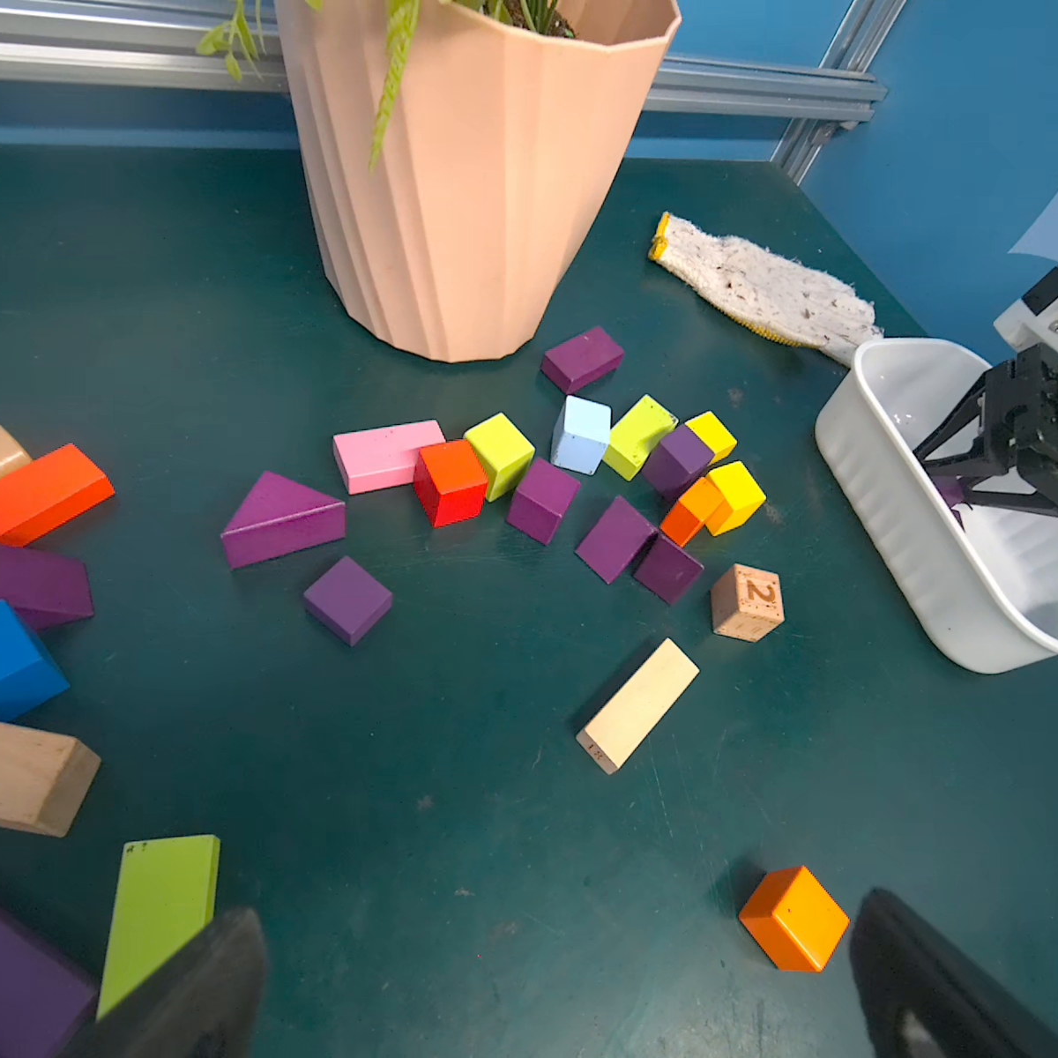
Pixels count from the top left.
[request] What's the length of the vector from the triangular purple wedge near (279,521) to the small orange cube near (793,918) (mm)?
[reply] Roughly 287 millimeters
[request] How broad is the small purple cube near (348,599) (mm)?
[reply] Roughly 33 millimeters
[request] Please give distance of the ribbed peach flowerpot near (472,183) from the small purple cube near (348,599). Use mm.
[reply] Roughly 194 millimeters
